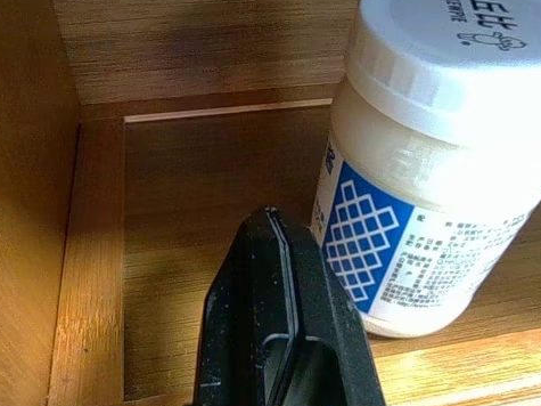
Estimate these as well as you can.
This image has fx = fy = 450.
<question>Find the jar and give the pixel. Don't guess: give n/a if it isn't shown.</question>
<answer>[444, 157]</answer>
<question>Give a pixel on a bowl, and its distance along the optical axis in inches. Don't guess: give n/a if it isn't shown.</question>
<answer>n/a</answer>
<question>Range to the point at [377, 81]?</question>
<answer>Approx. 4.1 inches</answer>
